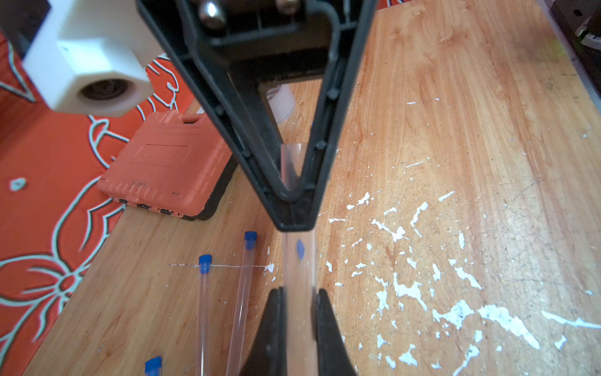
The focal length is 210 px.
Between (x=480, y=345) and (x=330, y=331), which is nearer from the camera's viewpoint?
(x=330, y=331)

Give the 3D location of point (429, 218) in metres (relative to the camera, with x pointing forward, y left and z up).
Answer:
(0.232, -0.138, -0.037)

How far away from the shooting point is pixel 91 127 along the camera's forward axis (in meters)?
0.413

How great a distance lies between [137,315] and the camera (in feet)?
0.973

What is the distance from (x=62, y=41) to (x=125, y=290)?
374 mm

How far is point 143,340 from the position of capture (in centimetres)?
27.5

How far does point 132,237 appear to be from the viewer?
1.247 feet

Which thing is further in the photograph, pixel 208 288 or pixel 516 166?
pixel 208 288

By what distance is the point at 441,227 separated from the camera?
224 mm

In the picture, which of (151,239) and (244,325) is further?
(151,239)

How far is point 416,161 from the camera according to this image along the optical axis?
270 millimetres

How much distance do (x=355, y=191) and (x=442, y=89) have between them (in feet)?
0.652

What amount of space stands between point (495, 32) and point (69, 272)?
82.2cm

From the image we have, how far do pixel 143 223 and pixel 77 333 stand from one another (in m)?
0.165

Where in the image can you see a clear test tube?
(294,270)

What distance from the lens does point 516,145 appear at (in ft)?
0.783

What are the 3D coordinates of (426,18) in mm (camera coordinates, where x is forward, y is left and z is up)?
(408, -237, 297)

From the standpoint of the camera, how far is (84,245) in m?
0.401
